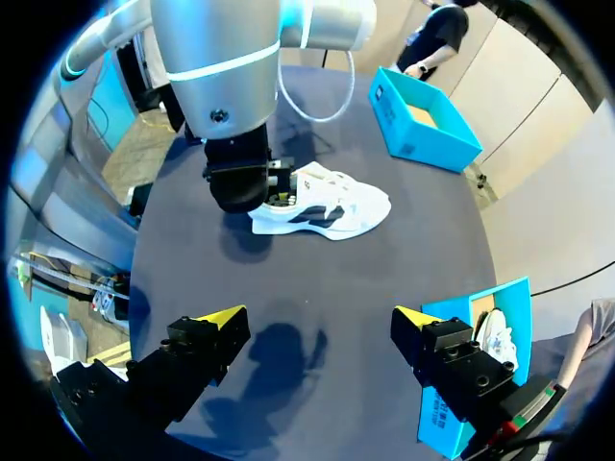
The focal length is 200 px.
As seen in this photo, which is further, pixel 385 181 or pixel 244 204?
pixel 385 181

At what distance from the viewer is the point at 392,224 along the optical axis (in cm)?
44.2

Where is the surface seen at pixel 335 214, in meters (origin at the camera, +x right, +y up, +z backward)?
(0.026, 0.038, -0.356)

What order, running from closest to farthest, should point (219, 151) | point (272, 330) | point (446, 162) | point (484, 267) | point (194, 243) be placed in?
point (219, 151) → point (272, 330) → point (194, 243) → point (484, 267) → point (446, 162)

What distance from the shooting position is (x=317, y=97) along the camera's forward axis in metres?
0.586

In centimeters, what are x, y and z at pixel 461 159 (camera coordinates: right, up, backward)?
(45.4, 24.7, -50.4)

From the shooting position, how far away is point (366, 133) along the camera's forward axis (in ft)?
1.792

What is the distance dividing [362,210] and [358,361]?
0.289 metres

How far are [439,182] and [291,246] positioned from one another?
0.479 meters

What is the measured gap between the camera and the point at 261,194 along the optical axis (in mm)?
210

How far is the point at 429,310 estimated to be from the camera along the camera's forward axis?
1.163 feet

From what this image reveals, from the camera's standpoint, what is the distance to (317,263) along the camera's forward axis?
0.382 m

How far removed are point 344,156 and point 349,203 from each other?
203mm

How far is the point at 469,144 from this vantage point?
1.427 feet

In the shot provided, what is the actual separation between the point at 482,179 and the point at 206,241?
2.736 meters

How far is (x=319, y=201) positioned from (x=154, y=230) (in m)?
0.376

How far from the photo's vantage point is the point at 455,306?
27.9 cm

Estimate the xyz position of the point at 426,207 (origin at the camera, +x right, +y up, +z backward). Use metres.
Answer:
(0.277, 0.075, -0.480)

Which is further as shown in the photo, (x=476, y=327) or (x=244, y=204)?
(x=476, y=327)

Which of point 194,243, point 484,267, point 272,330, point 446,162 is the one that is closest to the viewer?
point 272,330

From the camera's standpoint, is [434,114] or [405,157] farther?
[434,114]

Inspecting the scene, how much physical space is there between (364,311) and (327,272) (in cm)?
10.6

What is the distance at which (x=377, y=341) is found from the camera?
0.344m
